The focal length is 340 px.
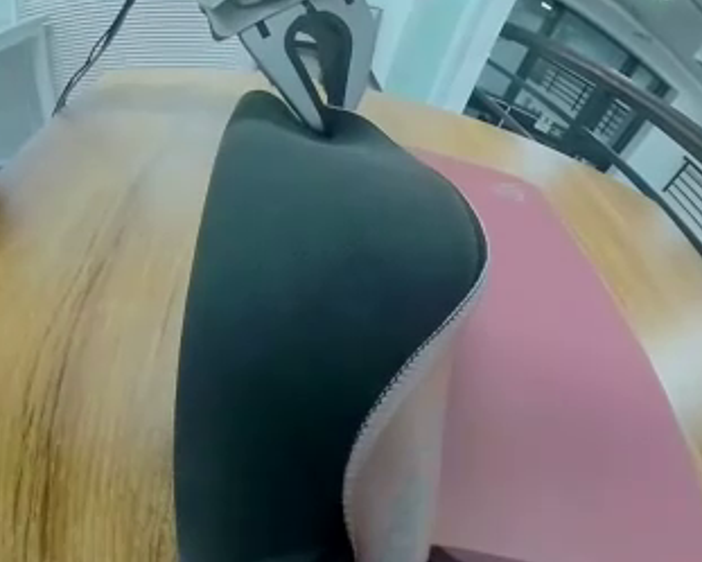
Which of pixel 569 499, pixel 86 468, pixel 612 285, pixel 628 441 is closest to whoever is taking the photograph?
pixel 86 468

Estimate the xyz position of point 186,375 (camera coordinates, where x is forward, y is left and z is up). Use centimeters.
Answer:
(13.3, 6.9, -3.6)

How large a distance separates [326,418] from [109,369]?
0.094 m

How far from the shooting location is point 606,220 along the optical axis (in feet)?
1.278

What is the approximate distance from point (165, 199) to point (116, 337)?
0.339 ft

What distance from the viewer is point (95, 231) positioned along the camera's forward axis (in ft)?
0.586

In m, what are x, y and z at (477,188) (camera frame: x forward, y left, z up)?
(0.317, -0.116, 0.091)

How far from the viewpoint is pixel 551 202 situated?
359mm

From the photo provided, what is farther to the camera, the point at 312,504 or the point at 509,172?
the point at 509,172

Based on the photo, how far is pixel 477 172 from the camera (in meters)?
0.345

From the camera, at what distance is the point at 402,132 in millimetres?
372

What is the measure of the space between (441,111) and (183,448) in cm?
51.6

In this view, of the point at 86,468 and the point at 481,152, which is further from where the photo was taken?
the point at 481,152

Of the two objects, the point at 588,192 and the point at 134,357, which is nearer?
the point at 134,357

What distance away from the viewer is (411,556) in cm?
7.6

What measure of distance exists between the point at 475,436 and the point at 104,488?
0.153 m

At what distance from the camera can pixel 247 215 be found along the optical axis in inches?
7.37

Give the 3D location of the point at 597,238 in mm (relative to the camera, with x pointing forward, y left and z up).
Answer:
(334, -269, 62)

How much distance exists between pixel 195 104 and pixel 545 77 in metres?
6.179

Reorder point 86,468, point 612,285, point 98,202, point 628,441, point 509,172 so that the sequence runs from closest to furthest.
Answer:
1. point 86,468
2. point 628,441
3. point 98,202
4. point 612,285
5. point 509,172

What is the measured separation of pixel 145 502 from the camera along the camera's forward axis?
9.3 cm

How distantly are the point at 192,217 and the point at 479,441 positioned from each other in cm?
19.7

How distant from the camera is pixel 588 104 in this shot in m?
1.090
